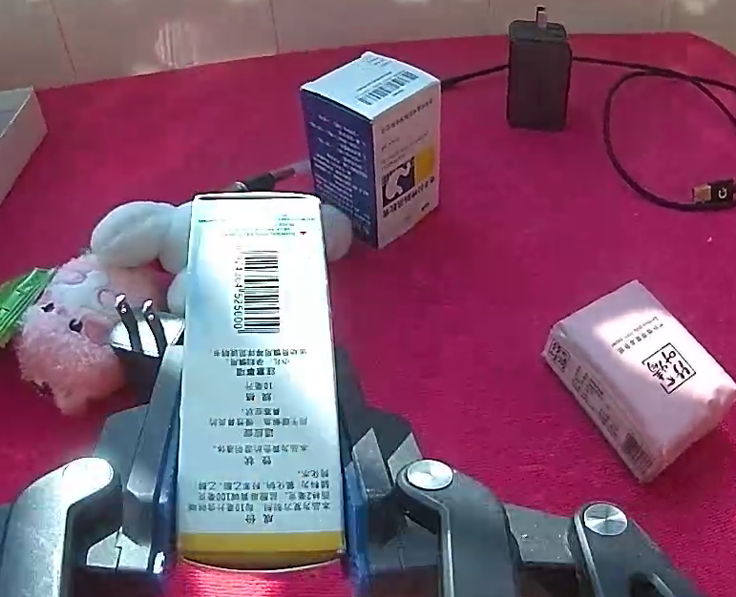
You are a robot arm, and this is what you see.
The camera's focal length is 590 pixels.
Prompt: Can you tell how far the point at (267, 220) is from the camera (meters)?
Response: about 0.109 meters

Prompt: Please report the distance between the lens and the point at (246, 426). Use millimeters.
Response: about 89 millimeters

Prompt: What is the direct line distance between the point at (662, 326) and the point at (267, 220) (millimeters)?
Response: about 184 millimeters

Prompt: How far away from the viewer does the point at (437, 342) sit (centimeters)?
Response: about 26.3 centimeters

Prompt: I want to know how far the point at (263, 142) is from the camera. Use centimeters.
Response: about 38.5 centimeters

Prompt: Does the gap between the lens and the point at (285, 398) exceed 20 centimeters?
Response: nope

